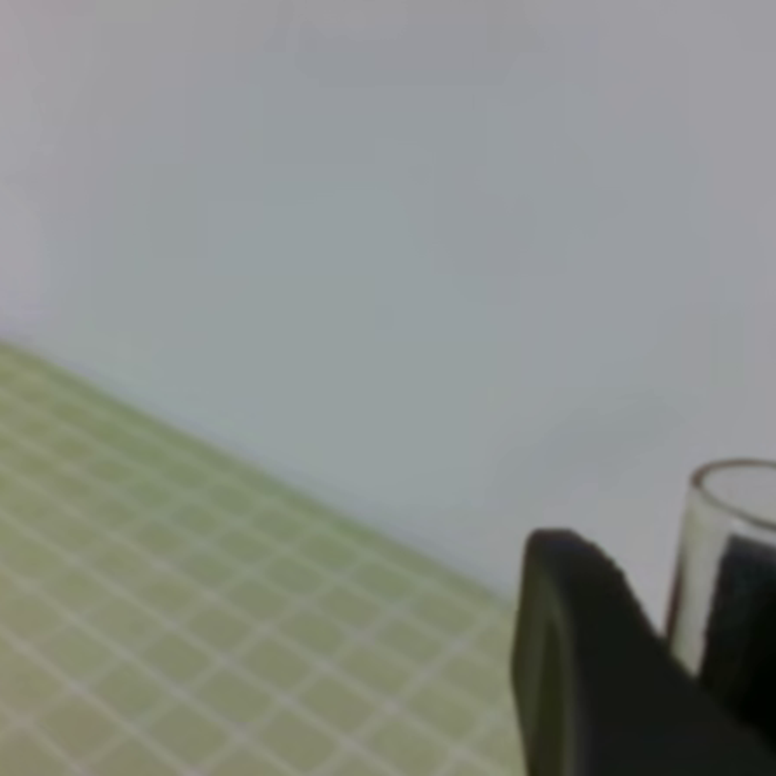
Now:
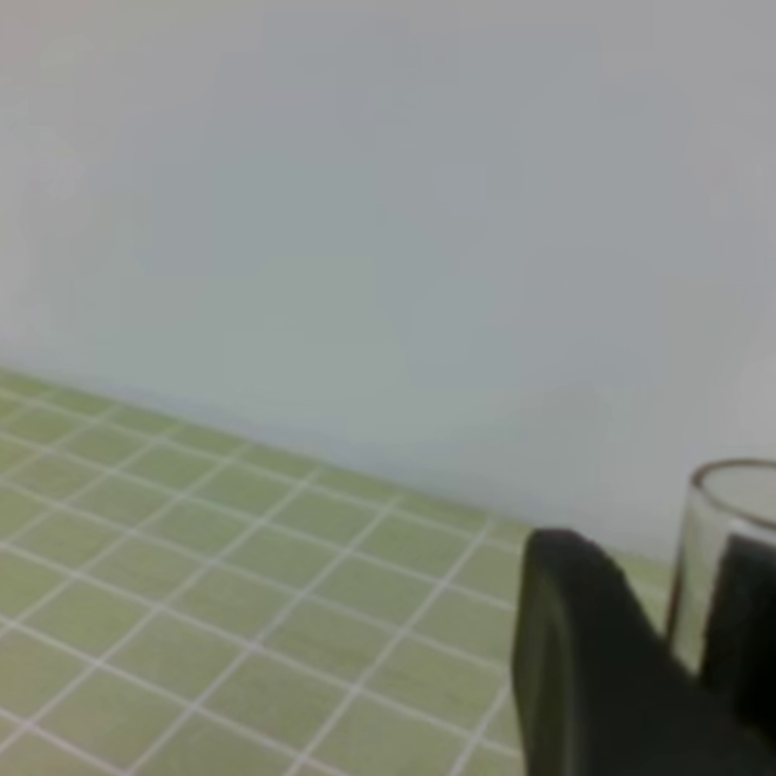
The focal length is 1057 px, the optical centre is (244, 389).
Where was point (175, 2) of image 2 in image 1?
[333, 212]
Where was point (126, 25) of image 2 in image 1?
[296, 217]
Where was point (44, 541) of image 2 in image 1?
[189, 564]
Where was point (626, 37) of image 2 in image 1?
[626, 313]
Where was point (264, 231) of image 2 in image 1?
[370, 372]
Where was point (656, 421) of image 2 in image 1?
[617, 555]
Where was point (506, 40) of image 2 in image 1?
[551, 295]
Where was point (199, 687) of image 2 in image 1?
[288, 682]
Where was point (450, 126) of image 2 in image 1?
[507, 337]
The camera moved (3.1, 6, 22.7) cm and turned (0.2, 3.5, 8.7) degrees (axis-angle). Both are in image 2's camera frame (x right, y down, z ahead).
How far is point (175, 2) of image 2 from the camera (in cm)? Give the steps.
Match in image 1: (333, 212)
Lens distortion: small
With the camera's turn undone = (333, 212) rotated by (-0.2, -3.5, -8.7) degrees = (241, 210)
Parallax in y = 210 - 2 = 208 px
Pixels from centre = 210 - 389 = -179 px
Depth = (focal length × move down - pixels from centre × move ahead) / parallax = (1057 × 6 - (-179) × 22.7) / 208 = (6342 - (-4063.3)) / 208 = 10405.3 / 208 = 50.0 cm
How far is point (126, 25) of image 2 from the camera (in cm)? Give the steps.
Match in image 1: (296, 217)
Lens distortion: small
With the camera's turn undone = (296, 217) rotated by (-0.2, -3.5, -8.7) degrees = (205, 220)
Parallax in y = 220 - 25 = 195 px
Pixels from centre = 220 - 389 = -169 px
Depth = (focal length × move down - pixels from centre × move ahead) / parallax = (1057 × 6 - (-169) × 22.7) / 195 = (6342 - (-3836.3)) / 195 = 10178.3 / 195 = 52.2 cm
